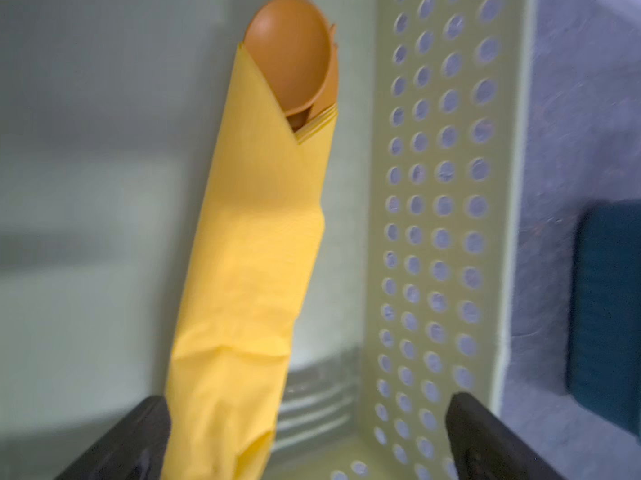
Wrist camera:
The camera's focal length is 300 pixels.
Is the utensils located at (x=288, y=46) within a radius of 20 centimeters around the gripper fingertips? Yes.
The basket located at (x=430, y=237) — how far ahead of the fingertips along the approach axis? Roughly 7.0 centimeters.
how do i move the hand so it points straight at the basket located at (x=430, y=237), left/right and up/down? Right by 6.4 centimeters, up by 2.4 centimeters.
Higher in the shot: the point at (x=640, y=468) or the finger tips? The finger tips.
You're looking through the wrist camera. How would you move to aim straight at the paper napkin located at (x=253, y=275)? Left by 2.0 centimeters, up by 1.6 centimeters.
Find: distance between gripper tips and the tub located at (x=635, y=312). Roughly 36.4 centimeters.
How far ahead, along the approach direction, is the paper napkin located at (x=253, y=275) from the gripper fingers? Roughly 5.2 centimeters.
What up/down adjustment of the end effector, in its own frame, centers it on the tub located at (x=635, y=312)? Down by 9.4 centimeters.
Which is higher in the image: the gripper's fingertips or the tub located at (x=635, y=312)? The tub located at (x=635, y=312).
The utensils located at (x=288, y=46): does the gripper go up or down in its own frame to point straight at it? Up.
